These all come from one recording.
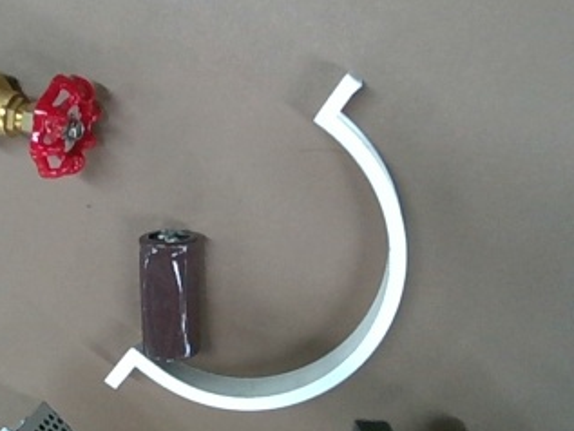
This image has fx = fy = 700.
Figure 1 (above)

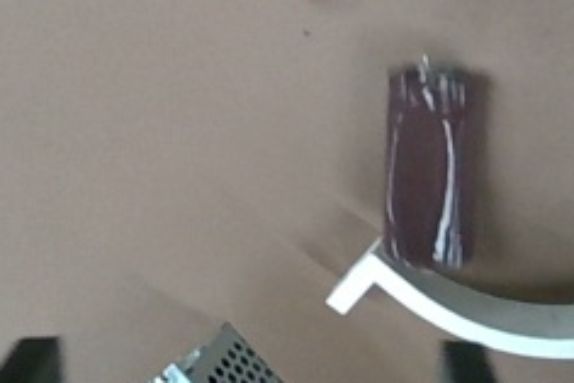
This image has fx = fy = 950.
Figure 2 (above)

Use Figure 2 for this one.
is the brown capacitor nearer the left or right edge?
right
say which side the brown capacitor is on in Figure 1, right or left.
left
